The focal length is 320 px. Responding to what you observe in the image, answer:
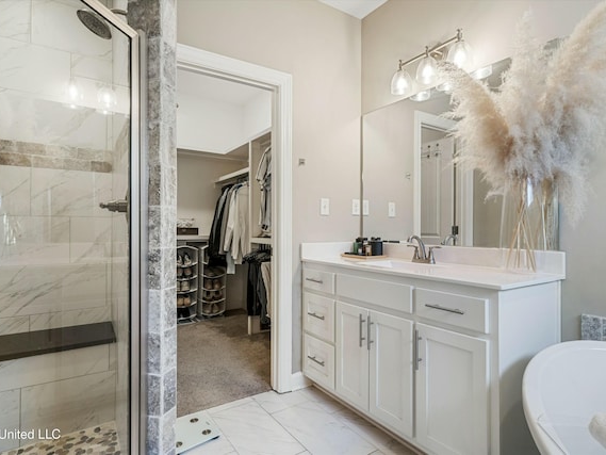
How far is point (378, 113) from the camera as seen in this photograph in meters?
2.44

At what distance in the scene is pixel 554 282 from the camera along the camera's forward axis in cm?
142

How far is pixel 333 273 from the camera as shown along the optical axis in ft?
6.45

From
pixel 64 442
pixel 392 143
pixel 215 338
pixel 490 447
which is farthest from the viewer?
pixel 215 338

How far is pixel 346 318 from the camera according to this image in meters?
1.85

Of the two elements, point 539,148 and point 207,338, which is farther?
point 207,338

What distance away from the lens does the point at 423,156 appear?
212 centimetres

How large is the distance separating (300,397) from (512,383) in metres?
1.32

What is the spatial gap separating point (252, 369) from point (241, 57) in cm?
225

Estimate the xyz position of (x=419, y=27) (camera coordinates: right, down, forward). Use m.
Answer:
(0.79, -1.36, 2.16)

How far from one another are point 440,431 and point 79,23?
2415 millimetres

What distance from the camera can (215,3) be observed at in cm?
196

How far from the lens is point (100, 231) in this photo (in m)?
1.61

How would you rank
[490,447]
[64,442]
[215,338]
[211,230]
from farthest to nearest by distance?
[211,230] > [215,338] > [64,442] > [490,447]

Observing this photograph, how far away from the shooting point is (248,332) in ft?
11.0

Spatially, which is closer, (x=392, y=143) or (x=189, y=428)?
(x=189, y=428)

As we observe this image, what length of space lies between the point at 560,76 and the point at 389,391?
157 centimetres

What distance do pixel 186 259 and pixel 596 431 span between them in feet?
12.3

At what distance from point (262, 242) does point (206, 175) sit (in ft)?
5.62

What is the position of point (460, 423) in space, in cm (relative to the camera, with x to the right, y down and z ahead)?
(63, 78, 126)

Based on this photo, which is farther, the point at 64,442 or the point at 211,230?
the point at 211,230

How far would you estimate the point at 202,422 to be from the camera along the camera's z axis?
1.82m

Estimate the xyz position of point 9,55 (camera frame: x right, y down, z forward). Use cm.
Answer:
(-135, -79, 148)
